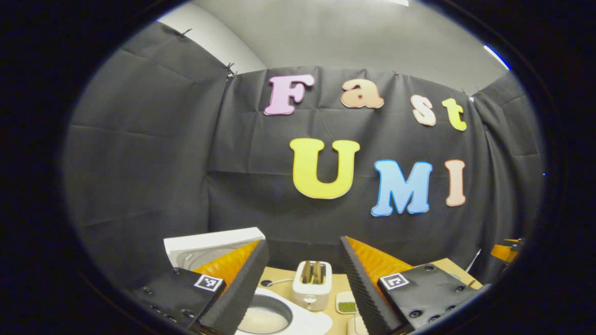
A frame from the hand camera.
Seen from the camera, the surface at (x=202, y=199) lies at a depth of 80.8 cm.
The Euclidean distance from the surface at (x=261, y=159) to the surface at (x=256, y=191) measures 19.1 cm.
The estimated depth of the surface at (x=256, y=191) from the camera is 82.3 cm.
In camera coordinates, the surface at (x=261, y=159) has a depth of 84.1 cm.
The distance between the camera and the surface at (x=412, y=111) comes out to 73.5 cm.
